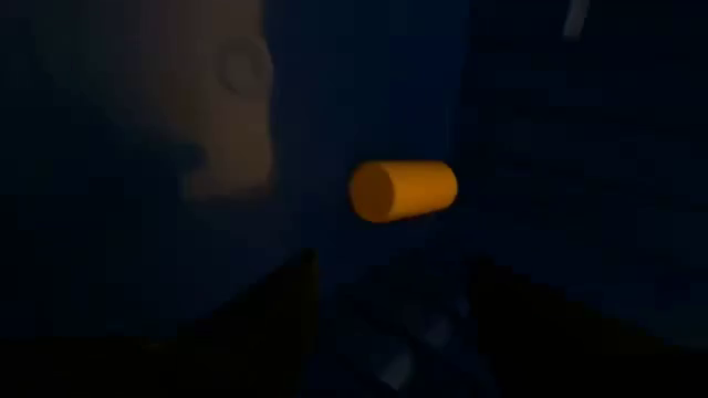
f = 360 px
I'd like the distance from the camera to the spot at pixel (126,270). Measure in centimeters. It's 10.5 centimeters away.
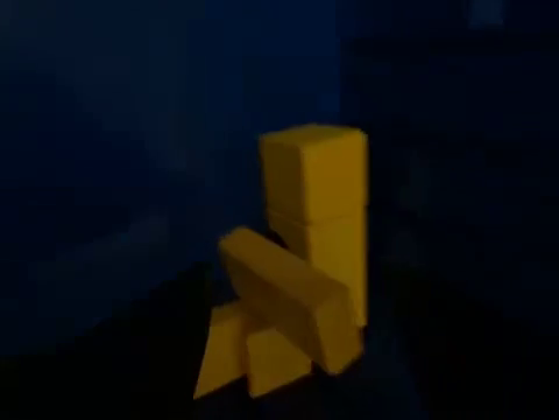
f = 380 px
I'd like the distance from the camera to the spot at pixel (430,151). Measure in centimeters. It's 14.6 centimeters away.
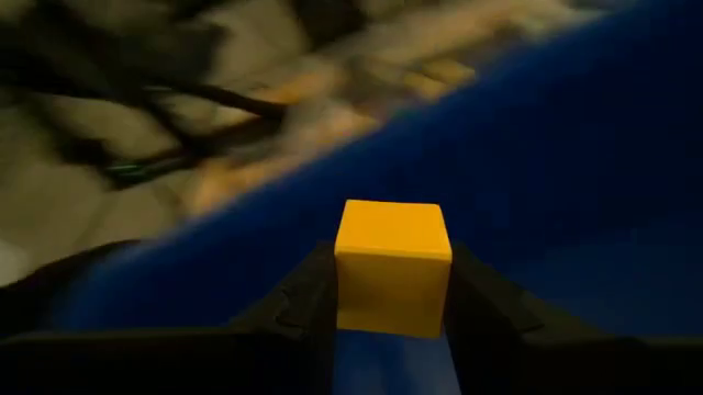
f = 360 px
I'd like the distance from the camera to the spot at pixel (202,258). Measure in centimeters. It's 23.6 centimeters away.
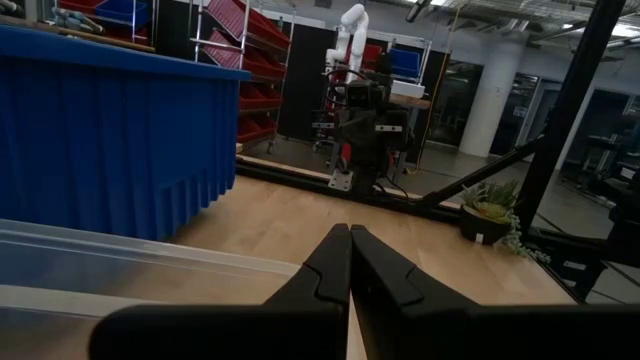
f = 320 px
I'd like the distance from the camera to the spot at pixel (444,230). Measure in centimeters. It's 69.7 centimeters away.
